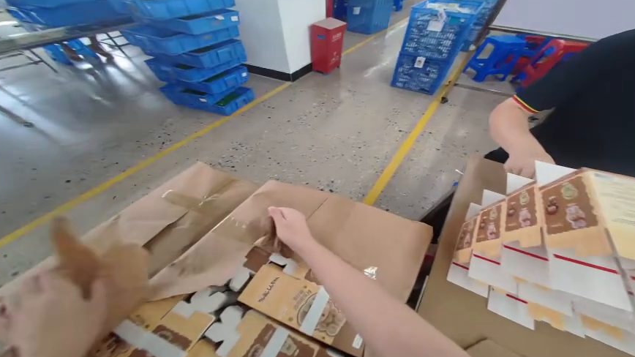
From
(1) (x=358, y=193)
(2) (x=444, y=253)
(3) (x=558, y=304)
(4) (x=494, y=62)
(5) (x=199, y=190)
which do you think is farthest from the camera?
(4) (x=494, y=62)

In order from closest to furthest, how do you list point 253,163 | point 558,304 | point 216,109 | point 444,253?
point 558,304 < point 444,253 < point 253,163 < point 216,109

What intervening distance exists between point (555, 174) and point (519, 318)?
32.1cm

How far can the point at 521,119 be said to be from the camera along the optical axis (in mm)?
560

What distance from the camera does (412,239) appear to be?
44.2 centimetres

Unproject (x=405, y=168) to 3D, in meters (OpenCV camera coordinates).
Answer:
(0.602, -0.085, 1.493)

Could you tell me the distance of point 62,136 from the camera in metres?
1.90

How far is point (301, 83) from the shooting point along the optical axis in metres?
2.12

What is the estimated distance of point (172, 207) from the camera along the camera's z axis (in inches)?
26.84

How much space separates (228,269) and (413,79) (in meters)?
2.44

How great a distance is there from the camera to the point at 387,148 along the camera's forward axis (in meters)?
1.62

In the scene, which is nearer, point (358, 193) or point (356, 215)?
point (356, 215)

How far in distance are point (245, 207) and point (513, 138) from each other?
68.5 cm

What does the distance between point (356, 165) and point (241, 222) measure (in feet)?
3.82

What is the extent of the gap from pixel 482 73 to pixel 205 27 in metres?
2.69

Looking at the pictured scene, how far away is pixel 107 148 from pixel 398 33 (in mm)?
4489

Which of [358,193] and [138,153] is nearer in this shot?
[358,193]

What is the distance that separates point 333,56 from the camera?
7.066ft

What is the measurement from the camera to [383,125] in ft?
5.94

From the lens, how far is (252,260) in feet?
1.37

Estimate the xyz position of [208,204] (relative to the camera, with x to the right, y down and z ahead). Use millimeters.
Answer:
(-301, 95, 667)

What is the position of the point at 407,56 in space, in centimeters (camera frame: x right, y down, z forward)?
(78.7, -140.9, 185.8)
